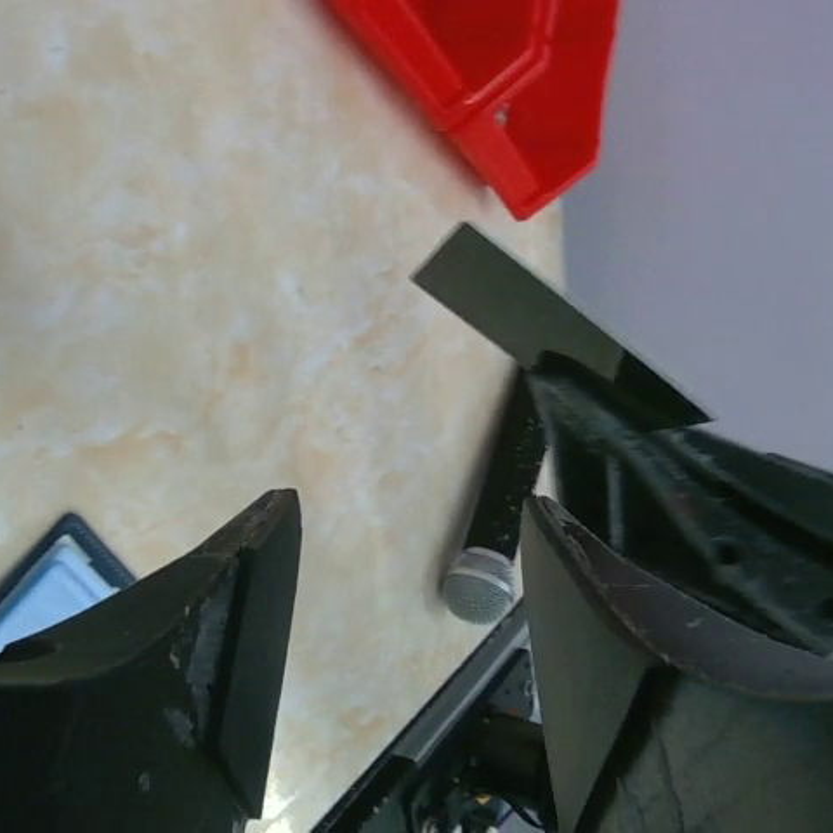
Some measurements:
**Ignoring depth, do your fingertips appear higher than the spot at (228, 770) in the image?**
Yes.

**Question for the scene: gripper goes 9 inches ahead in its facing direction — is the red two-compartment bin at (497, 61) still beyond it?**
Yes.

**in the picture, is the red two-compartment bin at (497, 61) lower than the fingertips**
No.

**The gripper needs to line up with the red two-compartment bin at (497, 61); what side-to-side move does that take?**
Roughly 5.4 centimeters to the right for the red two-compartment bin at (497, 61).

